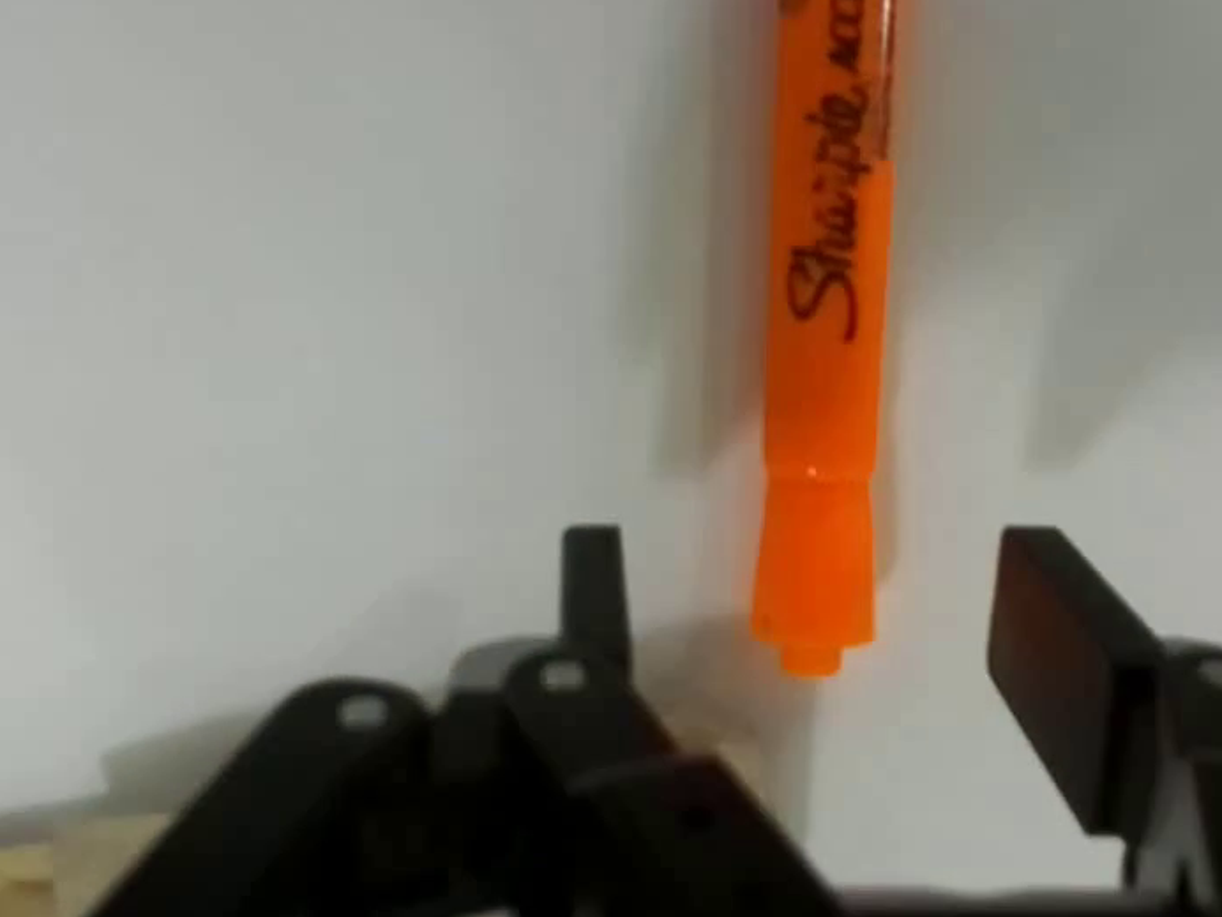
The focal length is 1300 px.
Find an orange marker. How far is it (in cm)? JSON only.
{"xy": [848, 151], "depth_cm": 17.9}
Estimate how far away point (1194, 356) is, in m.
0.21
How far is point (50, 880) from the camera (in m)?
0.19
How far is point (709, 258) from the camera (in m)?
0.20
